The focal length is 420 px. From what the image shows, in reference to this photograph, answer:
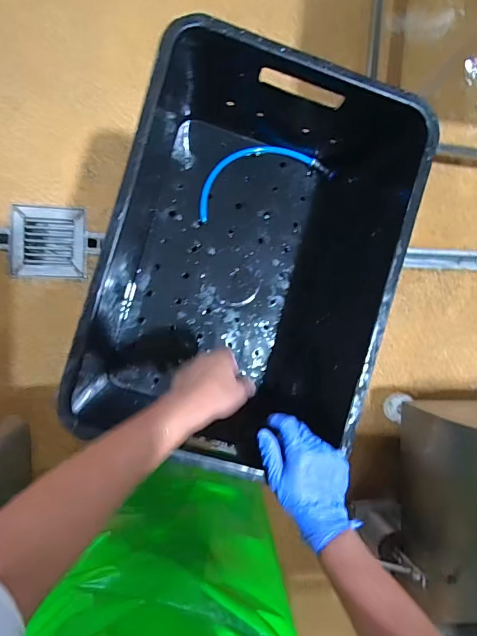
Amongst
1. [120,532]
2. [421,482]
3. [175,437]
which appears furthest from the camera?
[421,482]

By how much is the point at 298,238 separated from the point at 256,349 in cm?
21.4

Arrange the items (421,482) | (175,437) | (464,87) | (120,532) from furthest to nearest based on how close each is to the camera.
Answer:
1. (464,87)
2. (421,482)
3. (120,532)
4. (175,437)

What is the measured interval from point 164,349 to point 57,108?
0.814m

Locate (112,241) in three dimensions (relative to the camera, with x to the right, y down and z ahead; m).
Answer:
(-0.145, -0.088, 0.488)

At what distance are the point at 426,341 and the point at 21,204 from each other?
1.243m

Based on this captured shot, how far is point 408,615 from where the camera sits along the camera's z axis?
383 millimetres

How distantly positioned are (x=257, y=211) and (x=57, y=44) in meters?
0.828

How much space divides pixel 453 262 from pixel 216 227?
36.92 inches

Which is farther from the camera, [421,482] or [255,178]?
[421,482]

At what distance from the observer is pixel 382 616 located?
0.383m

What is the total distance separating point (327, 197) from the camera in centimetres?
74.4

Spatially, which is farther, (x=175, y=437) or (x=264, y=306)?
(x=264, y=306)

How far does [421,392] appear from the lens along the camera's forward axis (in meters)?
1.306

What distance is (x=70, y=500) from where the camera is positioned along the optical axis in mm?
338

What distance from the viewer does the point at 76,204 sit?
1168 millimetres

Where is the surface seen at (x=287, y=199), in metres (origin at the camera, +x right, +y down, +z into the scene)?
(0.087, -0.211, 0.753)

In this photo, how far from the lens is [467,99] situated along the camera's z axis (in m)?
1.295

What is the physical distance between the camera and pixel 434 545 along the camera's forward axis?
1.070 metres

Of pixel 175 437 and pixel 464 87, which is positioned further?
pixel 464 87

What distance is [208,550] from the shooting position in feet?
2.163

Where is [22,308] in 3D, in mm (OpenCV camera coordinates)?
(-600, -26, 1175)

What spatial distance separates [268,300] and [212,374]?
0.306 m
